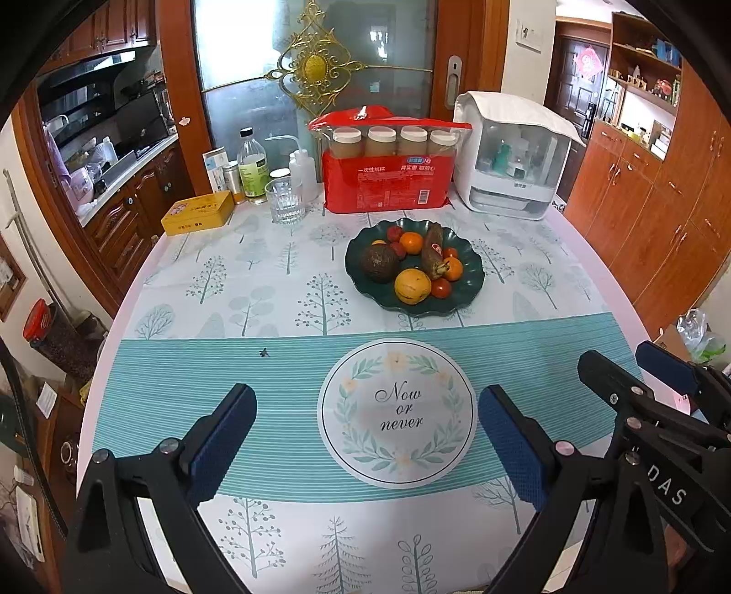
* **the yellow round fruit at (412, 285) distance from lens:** 40 cm
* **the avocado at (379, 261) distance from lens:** 42 cm
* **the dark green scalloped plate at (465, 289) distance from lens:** 44 cm
